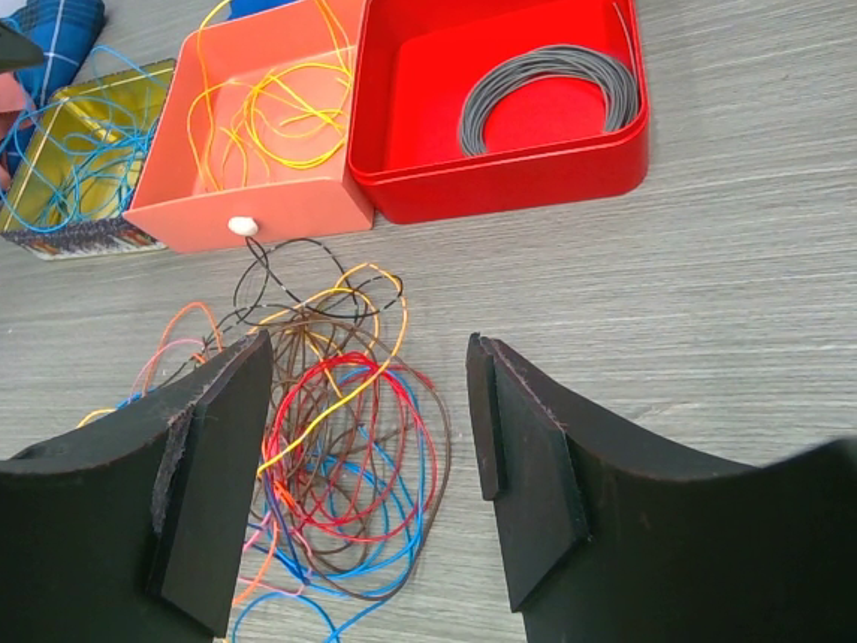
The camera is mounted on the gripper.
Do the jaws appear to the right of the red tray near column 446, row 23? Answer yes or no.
no
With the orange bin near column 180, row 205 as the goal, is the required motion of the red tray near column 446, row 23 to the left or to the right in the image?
left
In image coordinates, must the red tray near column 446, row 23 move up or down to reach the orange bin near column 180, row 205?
down
